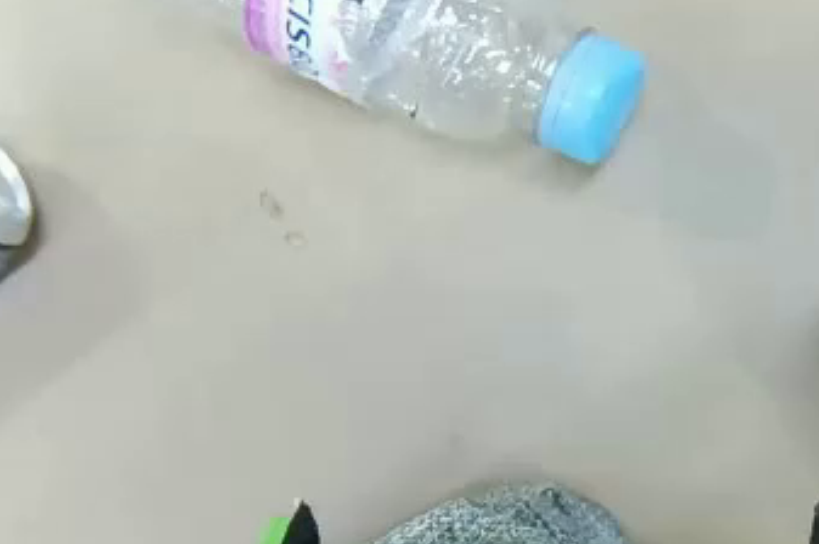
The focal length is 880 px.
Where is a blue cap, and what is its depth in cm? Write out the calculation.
Position in the image: (596, 83)
Endpoints: (562, 155), (617, 44)
Size in pixels = √((617 - 562)² + (155 - 44)²) = 124 px
Real size ≈ 3.2 cm
Depth = focal length · real size / size in pixels = 880 · 3.2 / 124 = 22.7 cm
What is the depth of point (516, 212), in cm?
24.8
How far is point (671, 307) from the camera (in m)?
0.238
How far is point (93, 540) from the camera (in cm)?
26.0
